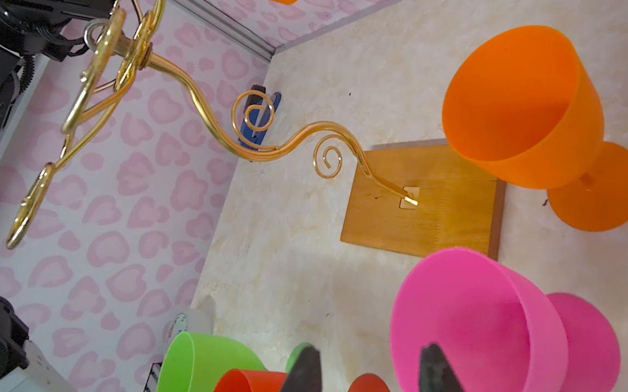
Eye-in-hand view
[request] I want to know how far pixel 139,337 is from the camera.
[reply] Approx. 88.8 centimetres
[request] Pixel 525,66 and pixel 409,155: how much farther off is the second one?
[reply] Approx. 22.1 centimetres
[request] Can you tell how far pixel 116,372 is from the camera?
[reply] Approx. 87.2 centimetres
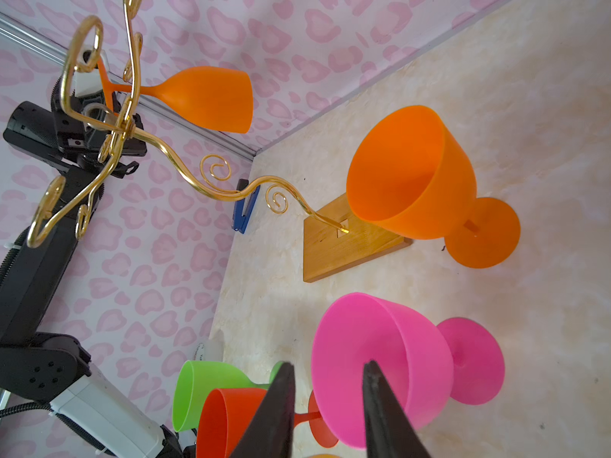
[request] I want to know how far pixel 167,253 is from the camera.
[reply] Approx. 82.7 centimetres
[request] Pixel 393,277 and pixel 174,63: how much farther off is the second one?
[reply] Approx. 30.7 centimetres
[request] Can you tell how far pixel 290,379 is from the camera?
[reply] Approx. 8.4 centimetres
